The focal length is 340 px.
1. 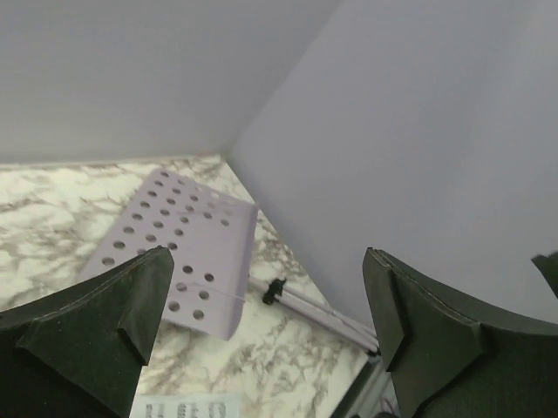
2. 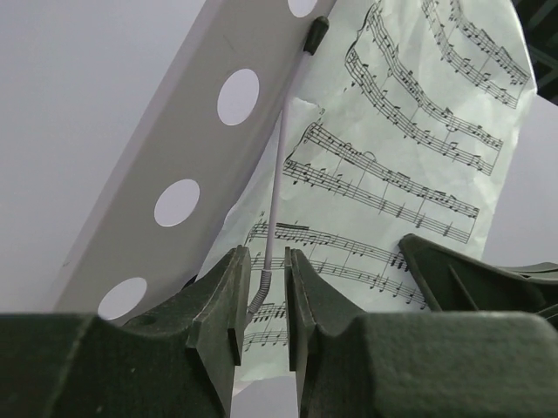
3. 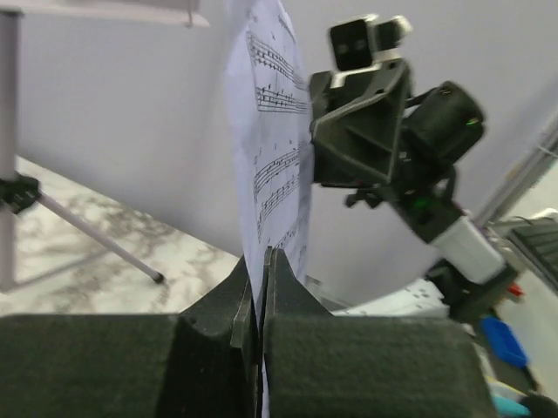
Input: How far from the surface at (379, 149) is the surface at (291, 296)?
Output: Somewhere around 18.5 cm.
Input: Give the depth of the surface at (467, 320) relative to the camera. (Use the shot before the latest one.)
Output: 3.4 cm or so.
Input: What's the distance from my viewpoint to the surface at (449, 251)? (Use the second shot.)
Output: I'd say 23.3 cm.
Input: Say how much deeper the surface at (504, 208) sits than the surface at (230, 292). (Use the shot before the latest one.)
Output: Around 45.6 cm deeper.
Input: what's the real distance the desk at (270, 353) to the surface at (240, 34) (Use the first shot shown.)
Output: I get 66.3 cm.
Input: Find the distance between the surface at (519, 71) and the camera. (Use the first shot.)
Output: Roughly 64.6 cm.
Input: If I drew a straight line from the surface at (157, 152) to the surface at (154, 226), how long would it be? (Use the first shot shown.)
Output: Just about 25.5 cm.
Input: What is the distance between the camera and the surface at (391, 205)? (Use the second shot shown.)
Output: Close to 22.7 cm.
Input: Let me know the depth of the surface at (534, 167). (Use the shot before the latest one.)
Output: 56.5 cm, roughly.
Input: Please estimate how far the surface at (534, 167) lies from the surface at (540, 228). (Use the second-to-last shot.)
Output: About 10.2 cm, straight-line.
